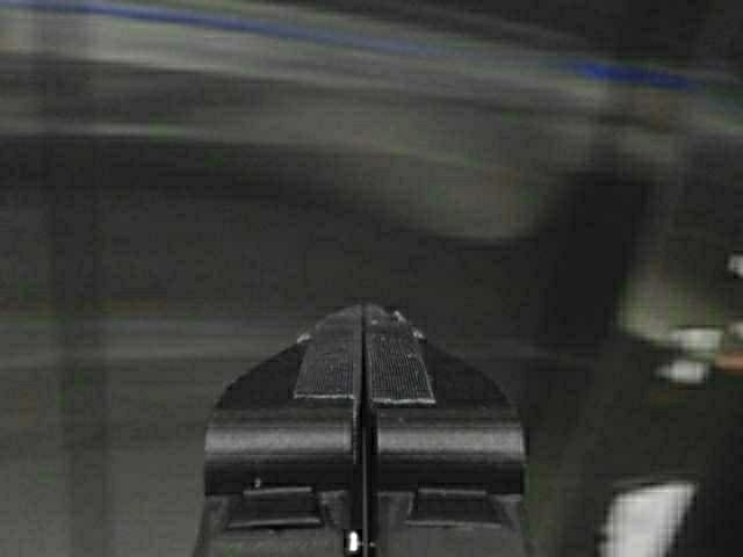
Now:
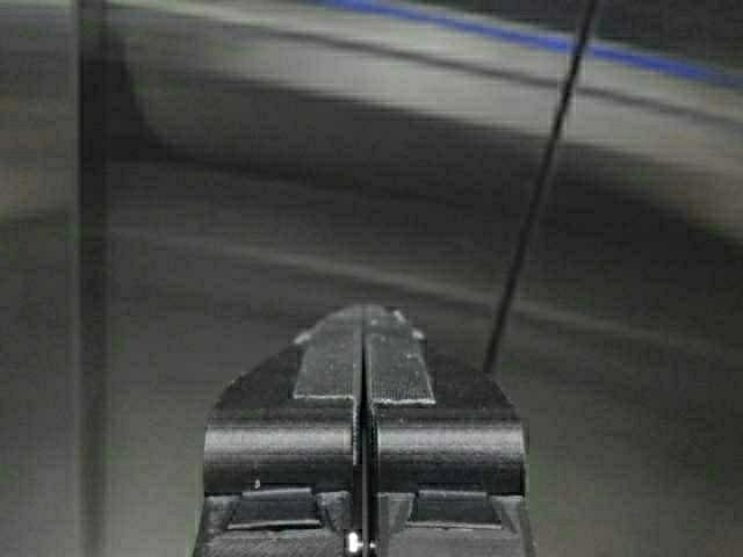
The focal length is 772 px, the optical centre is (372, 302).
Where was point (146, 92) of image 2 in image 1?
out of view
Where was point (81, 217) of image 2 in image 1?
out of view
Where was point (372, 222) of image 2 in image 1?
out of view
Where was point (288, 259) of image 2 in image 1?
out of view
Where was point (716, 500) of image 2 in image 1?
out of view
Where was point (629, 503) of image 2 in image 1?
out of view
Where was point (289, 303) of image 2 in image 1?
out of view
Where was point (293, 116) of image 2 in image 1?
out of view
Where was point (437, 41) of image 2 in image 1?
out of view
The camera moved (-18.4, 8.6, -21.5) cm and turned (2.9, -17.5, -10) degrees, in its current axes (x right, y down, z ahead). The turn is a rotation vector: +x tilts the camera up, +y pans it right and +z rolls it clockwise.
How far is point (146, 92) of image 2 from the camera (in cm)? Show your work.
Match in image 1: out of view, so can't triangulate
Depth ≈ 69.1 cm
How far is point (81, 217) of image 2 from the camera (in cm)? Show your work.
Match in image 1: out of view, so can't triangulate
Depth ≈ 71.9 cm
